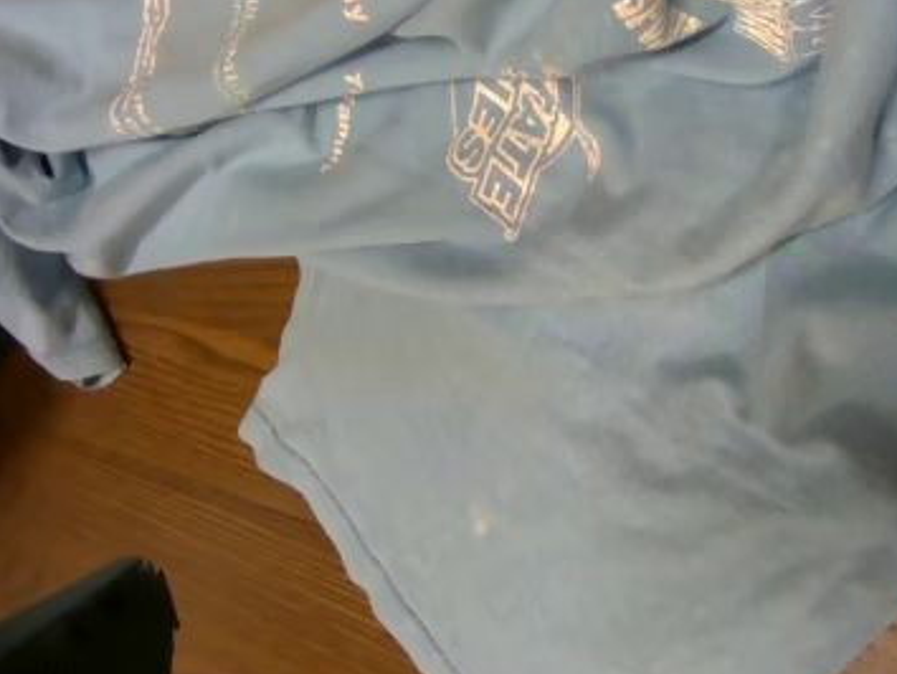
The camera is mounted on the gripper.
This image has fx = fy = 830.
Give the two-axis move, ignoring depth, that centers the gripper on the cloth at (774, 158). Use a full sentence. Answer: In the plane at right angles to the fingers, the tool must move to align with the cloth at (774, 158) by 5.4 cm right and 1.9 cm up.
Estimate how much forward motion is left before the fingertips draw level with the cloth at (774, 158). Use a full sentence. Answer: Along the tool axis, the cloth at (774, 158) sits beyond the tool tip by 13.0 cm.
